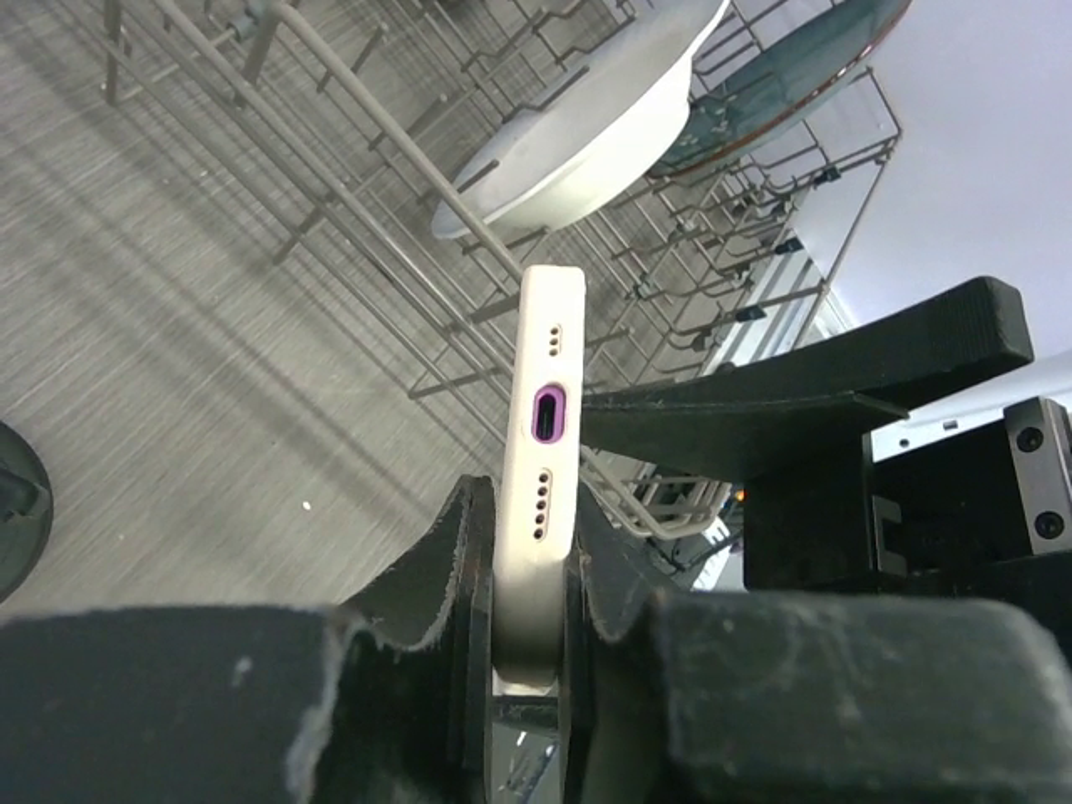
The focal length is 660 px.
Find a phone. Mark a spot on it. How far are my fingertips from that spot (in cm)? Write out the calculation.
Where the fingertips would meet: pixel (522, 486), depth ~ 14.9 cm
Phone: pixel (538, 494), depth ~ 10.2 cm
Forward = object depth - fingertip depth = 10.2 - 14.9 = -4.7 cm
Right of the fingertips ~ 0.3 cm
Down from the fingertips ~ -0.4 cm
Total distance = sqrt(forward**2 + right**2 + down**2) = sqrt((-4.7)**2 + 0.3**2 + (-0.4)**2) = 4.7 cm
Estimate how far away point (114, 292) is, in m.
0.349
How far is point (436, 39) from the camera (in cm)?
48.2
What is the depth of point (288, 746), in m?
0.029
